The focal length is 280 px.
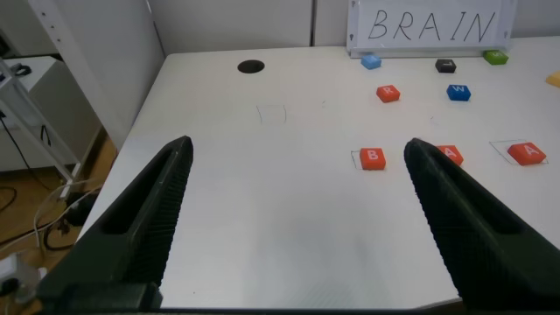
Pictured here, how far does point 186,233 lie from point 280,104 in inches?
11.05

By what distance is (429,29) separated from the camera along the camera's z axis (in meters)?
0.604

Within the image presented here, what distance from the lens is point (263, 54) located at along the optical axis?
647 mm

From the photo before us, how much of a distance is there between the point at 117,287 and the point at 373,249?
30.6 centimetres

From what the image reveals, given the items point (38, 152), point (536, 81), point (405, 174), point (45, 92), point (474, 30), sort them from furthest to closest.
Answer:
point (38, 152) → point (45, 92) → point (474, 30) → point (536, 81) → point (405, 174)

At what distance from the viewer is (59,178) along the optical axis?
1.338 meters

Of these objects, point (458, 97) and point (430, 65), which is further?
point (430, 65)

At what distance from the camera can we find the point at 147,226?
80mm

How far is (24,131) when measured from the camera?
1.083 m

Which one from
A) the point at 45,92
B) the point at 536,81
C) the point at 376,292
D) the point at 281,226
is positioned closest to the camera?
the point at 376,292

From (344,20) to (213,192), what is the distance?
0.491 metres

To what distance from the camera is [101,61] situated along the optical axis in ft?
1.356

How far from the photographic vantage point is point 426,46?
0.609 m

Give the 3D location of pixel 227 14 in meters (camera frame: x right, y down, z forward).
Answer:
(-0.105, -0.314, 0.620)

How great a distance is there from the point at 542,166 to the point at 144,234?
0.524 m

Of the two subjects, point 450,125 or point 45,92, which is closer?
point 450,125

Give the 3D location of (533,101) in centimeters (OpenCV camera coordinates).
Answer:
(46.1, -9.8, 49.8)

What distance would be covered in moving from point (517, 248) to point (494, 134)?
1.563ft

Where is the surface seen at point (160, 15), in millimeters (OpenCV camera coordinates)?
(-254, -314, 624)

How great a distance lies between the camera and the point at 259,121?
1.589ft

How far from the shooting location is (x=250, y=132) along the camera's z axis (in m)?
0.465

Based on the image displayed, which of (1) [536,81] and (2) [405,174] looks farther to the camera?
(1) [536,81]

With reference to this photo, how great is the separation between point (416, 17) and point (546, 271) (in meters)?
0.669
